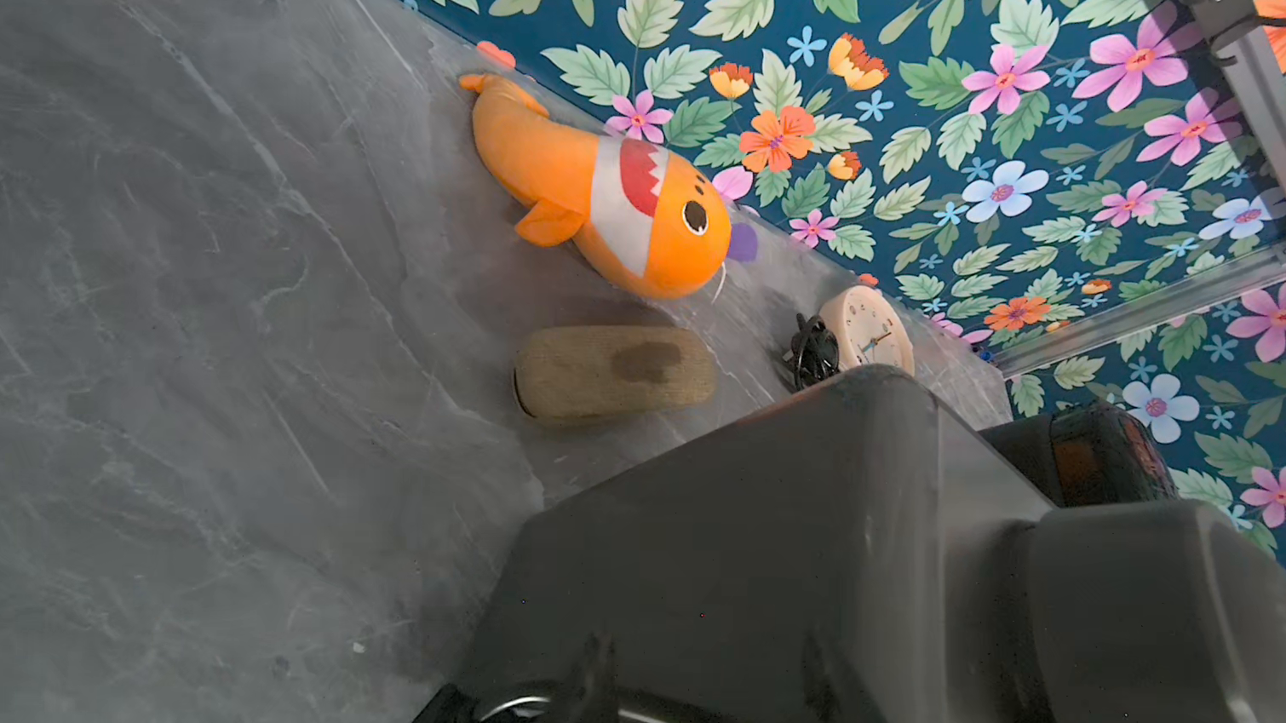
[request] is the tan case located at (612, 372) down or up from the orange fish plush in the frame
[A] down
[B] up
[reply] [A]
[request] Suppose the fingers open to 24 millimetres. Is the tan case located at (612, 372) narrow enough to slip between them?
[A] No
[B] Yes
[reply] [A]
